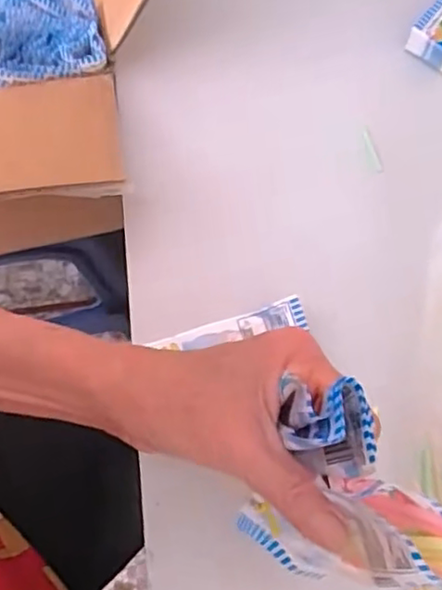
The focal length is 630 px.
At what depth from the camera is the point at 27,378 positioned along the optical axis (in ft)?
0.967

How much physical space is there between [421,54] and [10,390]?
14.79 inches

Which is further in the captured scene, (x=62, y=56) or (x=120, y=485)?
(x=120, y=485)

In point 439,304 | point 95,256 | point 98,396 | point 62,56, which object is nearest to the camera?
point 98,396

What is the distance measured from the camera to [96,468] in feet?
1.719

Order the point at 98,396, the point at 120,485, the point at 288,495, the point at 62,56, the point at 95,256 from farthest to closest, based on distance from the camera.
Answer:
the point at 95,256 → the point at 120,485 → the point at 62,56 → the point at 98,396 → the point at 288,495

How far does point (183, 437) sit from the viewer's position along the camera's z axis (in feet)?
0.873

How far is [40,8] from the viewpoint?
48.4cm

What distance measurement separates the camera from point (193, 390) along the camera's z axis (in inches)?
10.60

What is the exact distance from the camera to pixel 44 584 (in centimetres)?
44.5

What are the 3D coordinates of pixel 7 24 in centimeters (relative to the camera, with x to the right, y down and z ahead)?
(-15.8, -20.0, 46.2)

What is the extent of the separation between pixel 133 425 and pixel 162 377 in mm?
23

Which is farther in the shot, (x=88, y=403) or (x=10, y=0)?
(x=10, y=0)

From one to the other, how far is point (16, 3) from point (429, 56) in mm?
323

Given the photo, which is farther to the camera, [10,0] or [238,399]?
[10,0]

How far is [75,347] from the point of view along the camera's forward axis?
0.293 metres

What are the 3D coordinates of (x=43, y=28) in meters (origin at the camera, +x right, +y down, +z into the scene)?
(-0.134, -0.200, 0.469)

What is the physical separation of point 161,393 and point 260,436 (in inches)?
1.78

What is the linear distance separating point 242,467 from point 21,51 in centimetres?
34.7

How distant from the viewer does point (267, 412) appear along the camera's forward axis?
10.35 inches

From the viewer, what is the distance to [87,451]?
0.523 m

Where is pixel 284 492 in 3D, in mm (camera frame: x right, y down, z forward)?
(26, 78, 254)

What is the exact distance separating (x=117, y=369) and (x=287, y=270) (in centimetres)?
18.7
